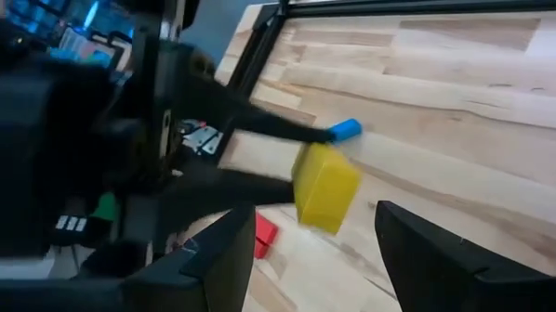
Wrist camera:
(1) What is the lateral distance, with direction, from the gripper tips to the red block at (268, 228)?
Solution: left by 5.4 centimeters
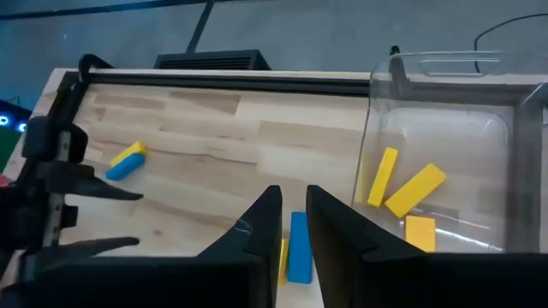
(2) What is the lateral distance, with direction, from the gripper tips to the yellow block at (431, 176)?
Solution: right by 18.0 centimeters
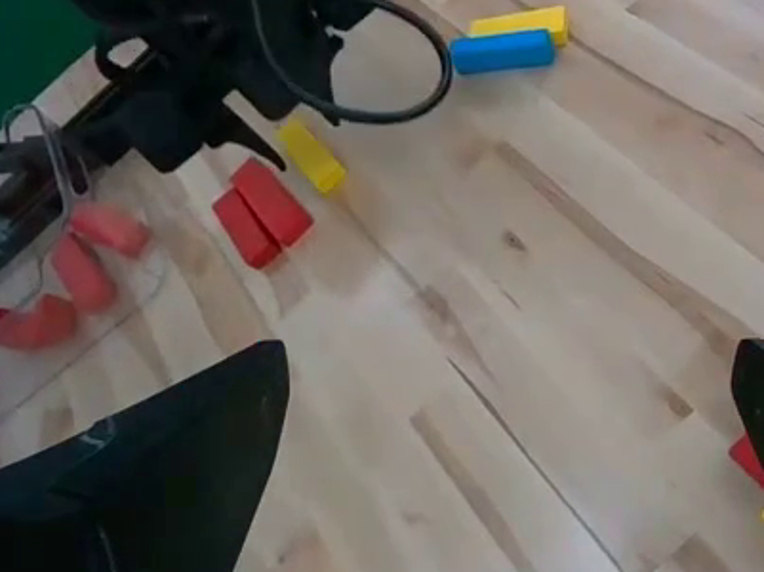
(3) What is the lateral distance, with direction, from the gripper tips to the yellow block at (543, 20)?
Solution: right by 4.4 centimeters
